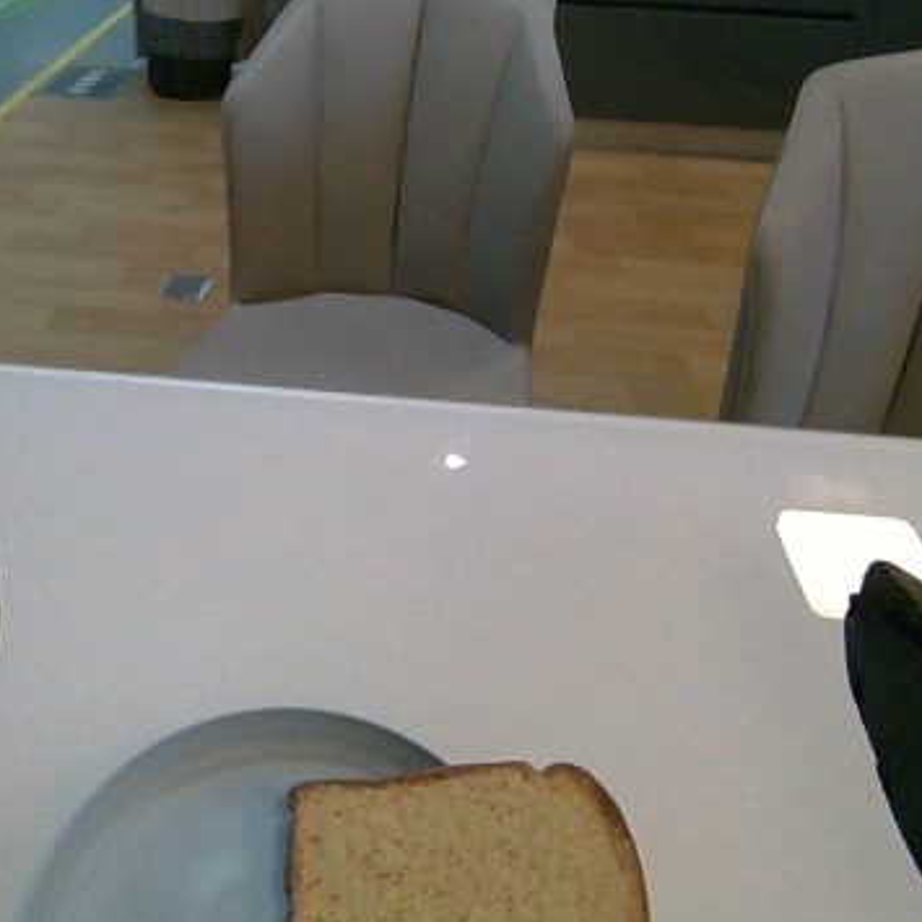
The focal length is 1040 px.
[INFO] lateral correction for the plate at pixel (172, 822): Left
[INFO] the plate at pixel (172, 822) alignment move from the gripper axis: Left: 7.5cm; down: 33.4cm
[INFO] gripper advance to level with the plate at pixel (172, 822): 21.6cm
